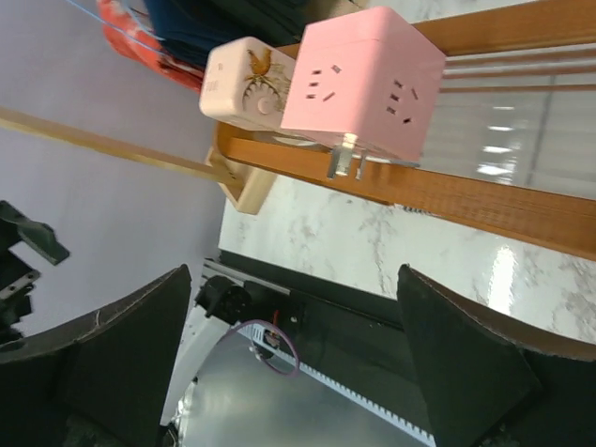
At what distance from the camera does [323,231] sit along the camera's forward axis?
0.666m

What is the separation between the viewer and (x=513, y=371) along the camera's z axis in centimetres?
7.0

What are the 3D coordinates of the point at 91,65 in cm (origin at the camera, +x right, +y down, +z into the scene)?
(-44.0, -33.7, 77.4)

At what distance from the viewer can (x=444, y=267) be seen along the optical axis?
1.591 feet

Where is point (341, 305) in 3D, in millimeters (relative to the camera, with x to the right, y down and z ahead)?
(72, 137, 610)

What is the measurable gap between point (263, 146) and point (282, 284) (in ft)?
1.498

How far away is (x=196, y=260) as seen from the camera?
3.179 ft

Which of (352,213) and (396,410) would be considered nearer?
(396,410)

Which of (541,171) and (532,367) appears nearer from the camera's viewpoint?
(532,367)

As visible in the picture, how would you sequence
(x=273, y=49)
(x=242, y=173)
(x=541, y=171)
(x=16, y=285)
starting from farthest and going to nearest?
(x=242, y=173), (x=16, y=285), (x=273, y=49), (x=541, y=171)

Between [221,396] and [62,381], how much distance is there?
863mm

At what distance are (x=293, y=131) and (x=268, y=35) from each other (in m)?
0.488

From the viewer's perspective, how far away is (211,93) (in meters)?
0.286

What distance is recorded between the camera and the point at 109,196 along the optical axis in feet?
2.675

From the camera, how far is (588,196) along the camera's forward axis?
147 millimetres

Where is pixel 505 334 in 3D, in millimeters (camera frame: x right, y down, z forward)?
(45, 24, 79)

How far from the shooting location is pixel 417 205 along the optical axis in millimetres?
201

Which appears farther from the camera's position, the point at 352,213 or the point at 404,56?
the point at 352,213

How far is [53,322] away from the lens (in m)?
0.770

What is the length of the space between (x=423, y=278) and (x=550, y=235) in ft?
0.230

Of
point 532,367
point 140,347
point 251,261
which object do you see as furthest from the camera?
point 251,261

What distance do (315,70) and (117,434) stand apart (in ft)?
0.574

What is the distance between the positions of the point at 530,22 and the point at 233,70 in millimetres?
182
